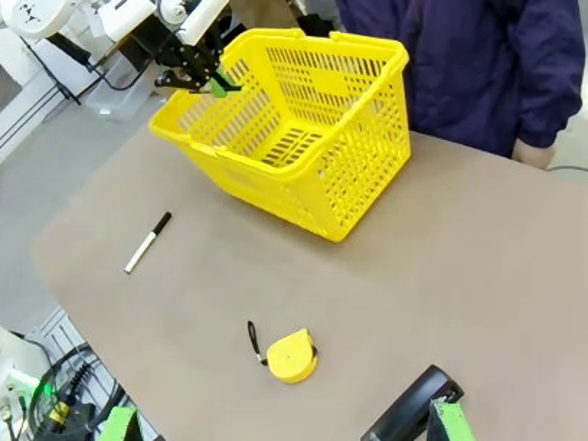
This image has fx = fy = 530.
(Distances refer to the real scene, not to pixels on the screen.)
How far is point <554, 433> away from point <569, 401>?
About 3.8 cm
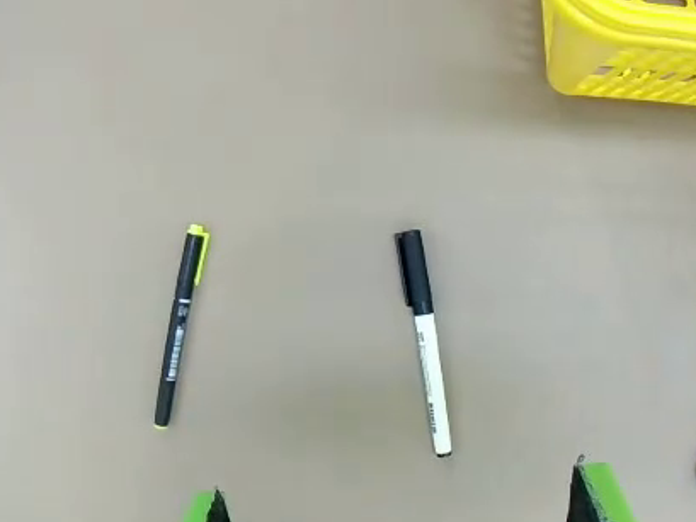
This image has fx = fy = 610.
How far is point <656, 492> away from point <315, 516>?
About 22.6 cm
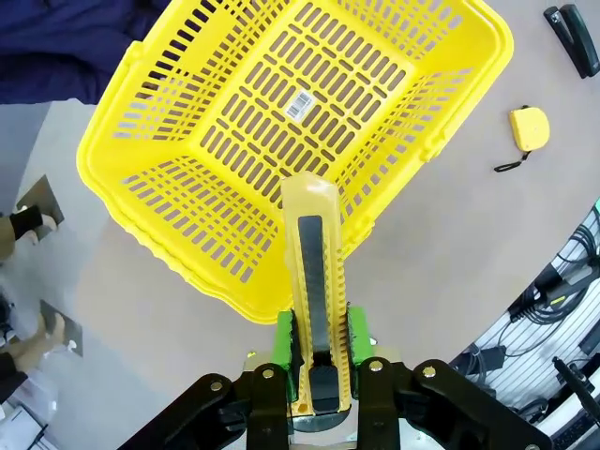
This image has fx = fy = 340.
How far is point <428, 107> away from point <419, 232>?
About 21.7 cm
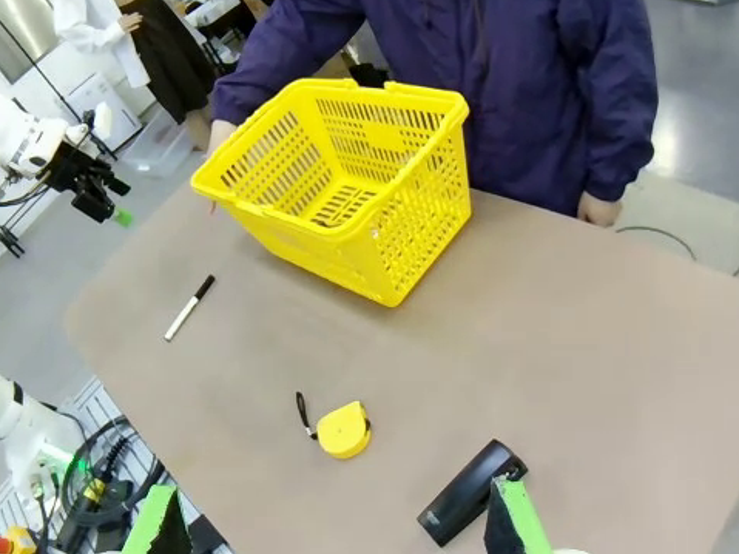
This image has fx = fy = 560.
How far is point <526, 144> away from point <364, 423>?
About 42.7 cm
